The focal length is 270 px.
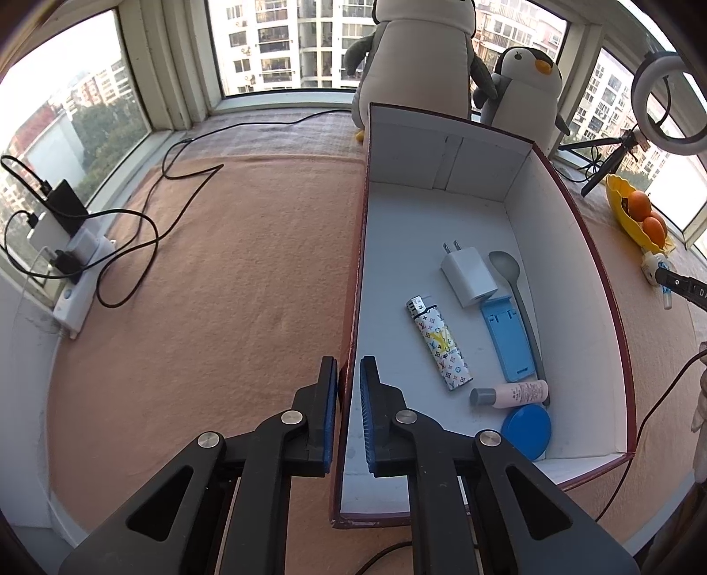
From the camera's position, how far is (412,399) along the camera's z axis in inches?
7.51

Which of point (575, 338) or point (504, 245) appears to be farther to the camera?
point (504, 245)

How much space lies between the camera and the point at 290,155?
1.079 feet

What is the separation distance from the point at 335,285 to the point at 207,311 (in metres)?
0.12

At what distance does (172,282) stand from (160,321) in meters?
0.04

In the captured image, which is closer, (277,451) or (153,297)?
(277,451)

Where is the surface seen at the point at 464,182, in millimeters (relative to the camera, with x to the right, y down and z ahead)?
(139, -133, 285)

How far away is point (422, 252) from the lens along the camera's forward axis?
25.4cm

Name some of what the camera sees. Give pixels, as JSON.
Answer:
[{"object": "box", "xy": [583, 247]}]

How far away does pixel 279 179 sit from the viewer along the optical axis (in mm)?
304

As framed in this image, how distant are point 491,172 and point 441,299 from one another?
173 mm

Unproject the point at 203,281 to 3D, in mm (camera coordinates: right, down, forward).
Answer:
(-138, -12, 234)

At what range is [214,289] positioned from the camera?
231mm

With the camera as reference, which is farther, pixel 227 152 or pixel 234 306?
pixel 227 152

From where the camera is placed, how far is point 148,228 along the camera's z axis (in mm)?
267

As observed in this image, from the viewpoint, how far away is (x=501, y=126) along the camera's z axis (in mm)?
314

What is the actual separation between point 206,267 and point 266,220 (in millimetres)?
80

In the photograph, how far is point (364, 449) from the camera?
0.17 metres
